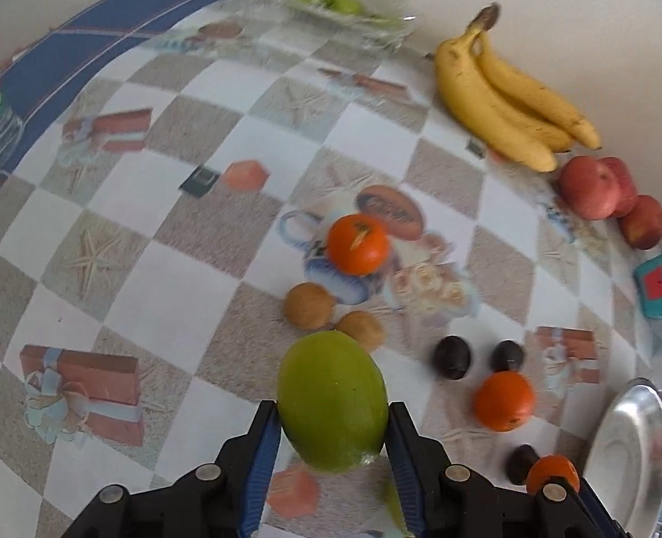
[request] Is the camera closer to the surface at column 267, row 116 than to the surface at column 553, row 122? Reply YES or NO.
[reply] YES.
[request] Is the camera closer to the surface at column 525, row 164 than to the surface at column 173, row 269? Reply YES or NO.
[reply] NO.
[request] Is the camera closer to the surface at column 180, row 67 than to the surface at column 209, row 517? Reply YES or NO.
[reply] NO.
[request] Estimate the real-world distance between the surface at column 553, row 122 and the surface at column 267, row 116. Use cm. Tell me briefly.
[reply] My estimate is 30.6 cm.
[request] Now find how far the surface at column 180, row 67 is from the surface at column 311, row 512. Use cm. Tell me briefly.
[reply] They're about 36.6 cm apart.
[request] What's the depth to the surface at column 311, row 512 (cm)? Tell me briefly.
[reply] Maybe 14.6 cm.
